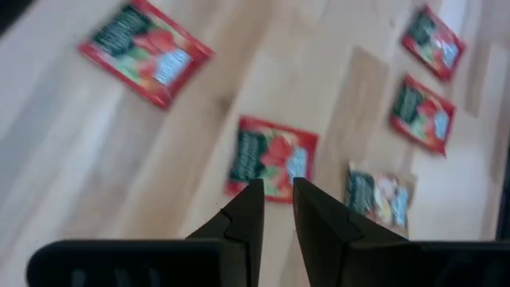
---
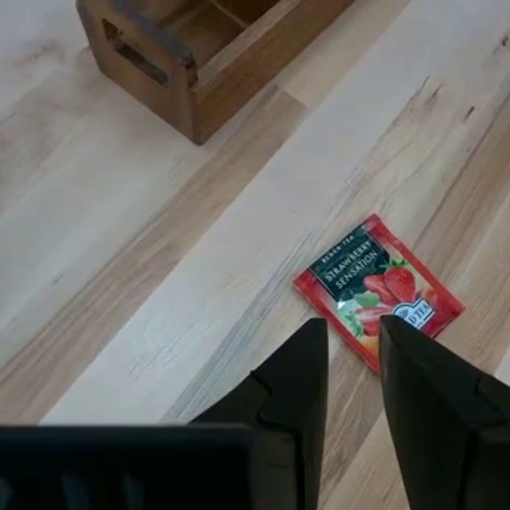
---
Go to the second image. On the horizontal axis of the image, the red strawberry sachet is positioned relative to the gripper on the right.
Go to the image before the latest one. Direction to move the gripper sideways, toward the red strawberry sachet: left.
